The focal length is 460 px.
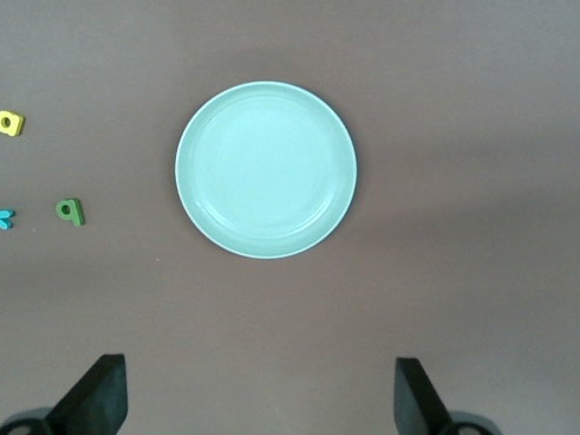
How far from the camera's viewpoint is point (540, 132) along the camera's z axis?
1.698 ft

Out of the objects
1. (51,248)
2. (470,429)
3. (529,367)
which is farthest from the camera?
(529,367)

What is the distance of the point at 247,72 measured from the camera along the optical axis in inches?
19.40

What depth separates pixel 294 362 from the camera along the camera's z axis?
0.60m

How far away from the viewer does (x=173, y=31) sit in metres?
0.48

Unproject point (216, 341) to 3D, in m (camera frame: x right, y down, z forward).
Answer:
(-0.093, 0.157, 0.589)

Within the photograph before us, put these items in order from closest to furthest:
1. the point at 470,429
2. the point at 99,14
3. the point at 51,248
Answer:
the point at 470,429 → the point at 99,14 → the point at 51,248

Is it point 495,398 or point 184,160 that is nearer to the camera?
point 184,160

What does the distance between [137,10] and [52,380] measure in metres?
0.47

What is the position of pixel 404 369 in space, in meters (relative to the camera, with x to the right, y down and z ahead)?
(0.035, 0.046, 0.139)

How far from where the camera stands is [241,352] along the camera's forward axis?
0.59 metres

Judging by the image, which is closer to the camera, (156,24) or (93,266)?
(156,24)

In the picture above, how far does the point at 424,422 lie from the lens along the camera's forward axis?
0.12 metres

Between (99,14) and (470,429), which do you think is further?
(99,14)

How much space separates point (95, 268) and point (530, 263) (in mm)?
536

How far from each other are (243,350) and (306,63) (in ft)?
1.19

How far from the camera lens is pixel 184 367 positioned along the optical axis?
0.60 meters

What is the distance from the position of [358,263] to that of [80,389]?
1.494ft

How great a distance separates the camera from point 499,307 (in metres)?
0.58

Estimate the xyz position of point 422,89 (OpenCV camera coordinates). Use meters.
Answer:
(0.147, -0.143, 0.501)

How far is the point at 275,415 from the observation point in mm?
624

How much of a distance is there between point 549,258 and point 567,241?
29 millimetres

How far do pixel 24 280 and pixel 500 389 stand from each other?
62.9 cm
